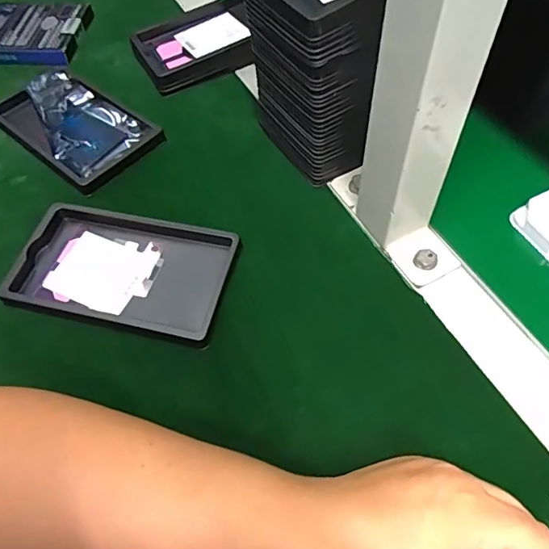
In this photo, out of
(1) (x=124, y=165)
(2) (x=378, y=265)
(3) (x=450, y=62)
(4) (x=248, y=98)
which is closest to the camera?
(3) (x=450, y=62)

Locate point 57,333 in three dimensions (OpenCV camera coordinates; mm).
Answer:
(-151, 41, 333)

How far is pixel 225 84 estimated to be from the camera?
48.1 cm

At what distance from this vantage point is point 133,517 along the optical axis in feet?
0.707

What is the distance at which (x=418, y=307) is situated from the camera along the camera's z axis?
338 millimetres

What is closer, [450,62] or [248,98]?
[450,62]

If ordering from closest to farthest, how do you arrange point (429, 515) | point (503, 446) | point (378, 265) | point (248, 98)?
point (429, 515), point (503, 446), point (378, 265), point (248, 98)

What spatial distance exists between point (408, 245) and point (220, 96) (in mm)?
242

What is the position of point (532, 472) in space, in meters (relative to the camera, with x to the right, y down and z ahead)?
(0.147, 0.113, 0.280)

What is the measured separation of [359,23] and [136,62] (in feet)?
0.953

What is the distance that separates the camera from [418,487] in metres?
0.222

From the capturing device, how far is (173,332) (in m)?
0.319

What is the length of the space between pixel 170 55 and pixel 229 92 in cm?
8.8

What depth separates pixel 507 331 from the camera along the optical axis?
329 mm

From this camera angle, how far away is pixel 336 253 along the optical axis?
1.223 feet

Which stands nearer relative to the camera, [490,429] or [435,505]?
[435,505]

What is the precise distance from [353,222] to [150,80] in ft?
0.865

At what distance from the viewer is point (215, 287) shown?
333 mm

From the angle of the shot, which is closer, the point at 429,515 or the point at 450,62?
the point at 429,515

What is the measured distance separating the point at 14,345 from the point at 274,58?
0.274 meters

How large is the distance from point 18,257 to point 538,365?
1.224ft

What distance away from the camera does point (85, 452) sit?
225mm

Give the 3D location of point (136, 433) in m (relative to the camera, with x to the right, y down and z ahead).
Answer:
(-0.071, 0.081, 0.245)
